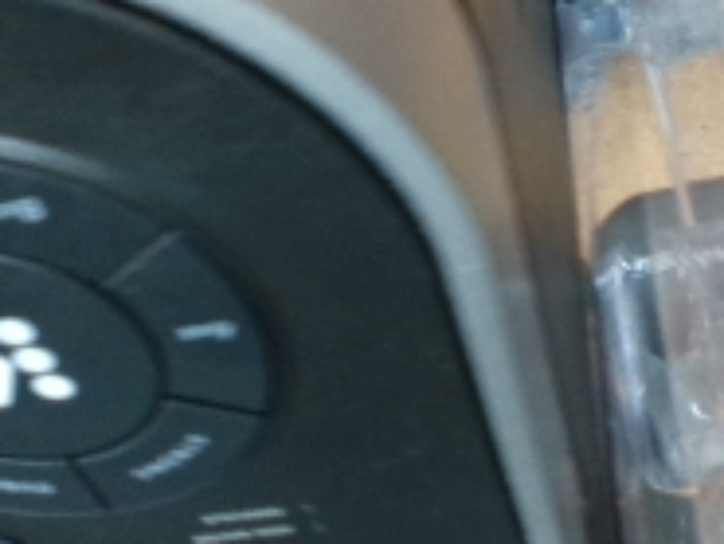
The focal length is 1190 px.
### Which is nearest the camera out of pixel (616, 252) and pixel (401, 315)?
It's pixel (401, 315).

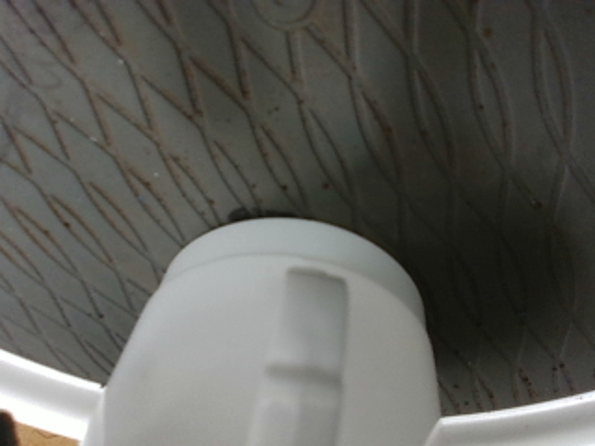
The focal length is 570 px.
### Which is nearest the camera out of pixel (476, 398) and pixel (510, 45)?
It's pixel (510, 45).

